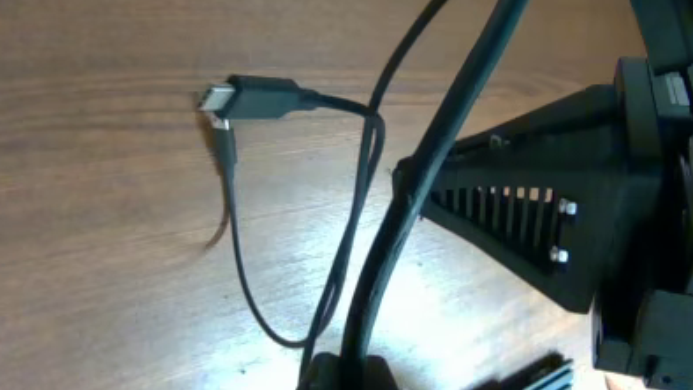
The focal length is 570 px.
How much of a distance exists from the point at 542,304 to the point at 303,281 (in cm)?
33.2

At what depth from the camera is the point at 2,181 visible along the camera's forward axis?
32.2cm

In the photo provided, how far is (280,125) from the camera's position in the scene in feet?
1.37

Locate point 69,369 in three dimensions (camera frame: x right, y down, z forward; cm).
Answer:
(-17.2, 10.9, 36.0)

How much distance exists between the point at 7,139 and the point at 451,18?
1.161ft

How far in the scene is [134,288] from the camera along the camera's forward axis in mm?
375

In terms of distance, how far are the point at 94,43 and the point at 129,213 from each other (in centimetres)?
10.5

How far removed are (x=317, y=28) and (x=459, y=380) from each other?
0.38 m

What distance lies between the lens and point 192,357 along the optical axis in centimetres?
40.7

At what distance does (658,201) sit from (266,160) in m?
0.30

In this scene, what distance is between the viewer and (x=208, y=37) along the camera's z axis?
37.5 centimetres

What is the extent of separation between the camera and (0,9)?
0.31 m

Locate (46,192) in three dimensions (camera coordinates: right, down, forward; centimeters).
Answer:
(-17.4, -0.2, 33.5)

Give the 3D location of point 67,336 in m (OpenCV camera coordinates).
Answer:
(-0.171, 0.087, 0.356)

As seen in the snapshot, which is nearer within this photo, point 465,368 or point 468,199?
point 468,199

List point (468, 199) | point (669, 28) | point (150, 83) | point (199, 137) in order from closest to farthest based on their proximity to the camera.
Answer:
point (669, 28), point (468, 199), point (150, 83), point (199, 137)

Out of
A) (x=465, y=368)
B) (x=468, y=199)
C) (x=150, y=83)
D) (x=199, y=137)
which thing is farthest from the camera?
(x=465, y=368)

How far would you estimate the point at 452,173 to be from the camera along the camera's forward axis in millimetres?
193

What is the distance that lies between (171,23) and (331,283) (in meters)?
0.22

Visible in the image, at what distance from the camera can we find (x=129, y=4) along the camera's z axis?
34.4 cm

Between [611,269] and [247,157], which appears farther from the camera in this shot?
[247,157]

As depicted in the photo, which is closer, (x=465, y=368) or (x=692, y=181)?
(x=692, y=181)

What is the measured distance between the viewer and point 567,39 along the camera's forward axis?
59.8cm
